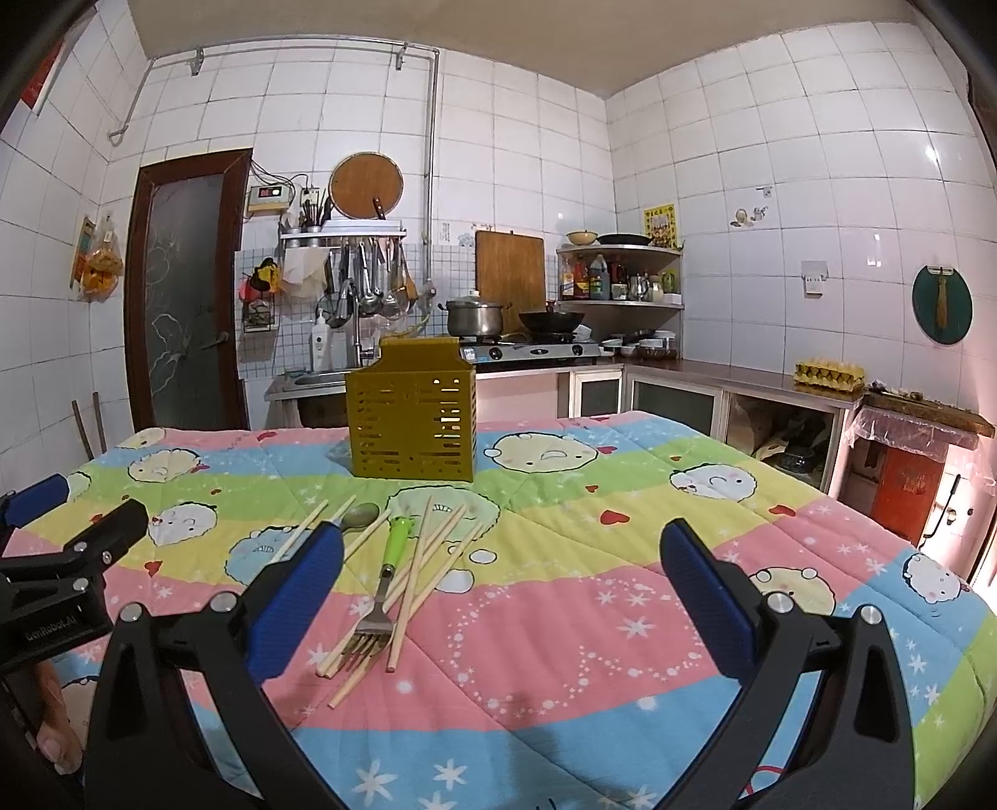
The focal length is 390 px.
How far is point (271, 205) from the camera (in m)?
1.334
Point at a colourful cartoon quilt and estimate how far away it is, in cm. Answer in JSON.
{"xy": [555, 676], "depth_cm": 16.7}
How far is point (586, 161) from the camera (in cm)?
214.7
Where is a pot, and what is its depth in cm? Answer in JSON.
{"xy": [472, 316], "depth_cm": 156.1}
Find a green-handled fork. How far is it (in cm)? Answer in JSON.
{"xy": [375, 628], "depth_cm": 18.4}
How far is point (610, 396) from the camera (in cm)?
176.5
